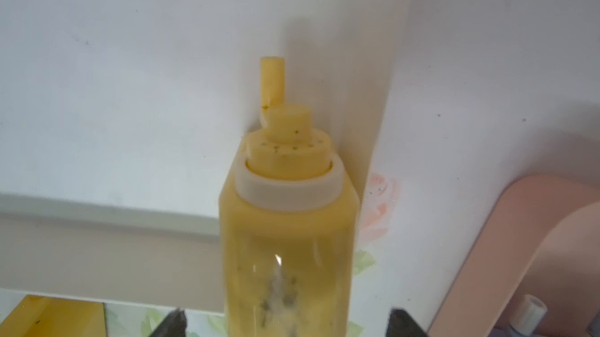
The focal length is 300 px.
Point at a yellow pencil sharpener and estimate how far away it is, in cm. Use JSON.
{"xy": [285, 243], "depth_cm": 8.4}
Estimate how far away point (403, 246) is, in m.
0.185
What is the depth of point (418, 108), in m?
0.157
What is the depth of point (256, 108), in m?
0.158
